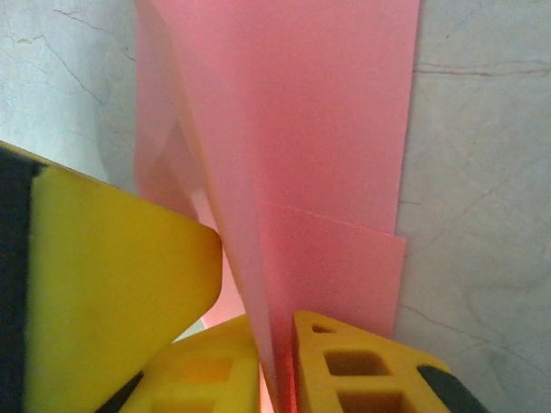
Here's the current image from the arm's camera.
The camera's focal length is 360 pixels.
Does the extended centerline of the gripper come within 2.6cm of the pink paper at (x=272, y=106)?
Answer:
No
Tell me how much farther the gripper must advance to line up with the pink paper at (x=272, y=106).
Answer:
2.5cm
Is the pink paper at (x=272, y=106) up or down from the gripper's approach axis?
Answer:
Up
